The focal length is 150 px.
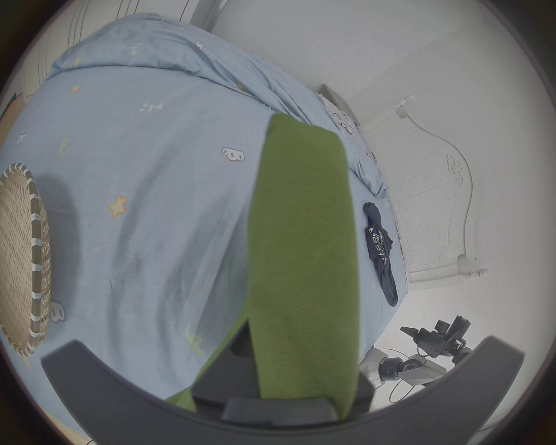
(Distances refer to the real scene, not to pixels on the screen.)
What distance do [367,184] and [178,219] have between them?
0.81 m

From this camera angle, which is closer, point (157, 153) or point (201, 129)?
point (157, 153)

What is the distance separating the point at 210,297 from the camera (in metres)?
0.21

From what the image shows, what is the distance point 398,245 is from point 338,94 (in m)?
1.59

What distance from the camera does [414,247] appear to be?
845mm

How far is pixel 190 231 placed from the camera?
0.716ft

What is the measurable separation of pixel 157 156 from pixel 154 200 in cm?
8.6

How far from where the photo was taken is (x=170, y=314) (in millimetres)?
166

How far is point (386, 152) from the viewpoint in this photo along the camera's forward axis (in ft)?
3.29

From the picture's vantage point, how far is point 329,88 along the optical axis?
1.16m

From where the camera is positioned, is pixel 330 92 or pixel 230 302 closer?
pixel 230 302

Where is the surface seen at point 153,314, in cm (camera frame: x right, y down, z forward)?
(-17.5, 12.9, 15.1)

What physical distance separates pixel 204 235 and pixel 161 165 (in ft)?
0.49

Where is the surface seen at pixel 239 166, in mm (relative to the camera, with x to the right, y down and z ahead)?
(-84, -122, 306)

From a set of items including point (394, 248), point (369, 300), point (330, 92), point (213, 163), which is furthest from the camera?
point (330, 92)

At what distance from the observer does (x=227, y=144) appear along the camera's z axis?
0.30 metres

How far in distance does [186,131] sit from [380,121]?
150.9 cm

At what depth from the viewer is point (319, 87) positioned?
115.5cm

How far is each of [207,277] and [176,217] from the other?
10.7 cm

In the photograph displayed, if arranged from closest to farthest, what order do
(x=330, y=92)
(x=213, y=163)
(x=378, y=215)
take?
(x=213, y=163) → (x=378, y=215) → (x=330, y=92)

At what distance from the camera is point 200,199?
0.24m

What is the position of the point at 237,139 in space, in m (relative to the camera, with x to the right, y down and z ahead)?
(-0.097, -0.201, 0.326)

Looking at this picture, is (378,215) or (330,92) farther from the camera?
(330,92)
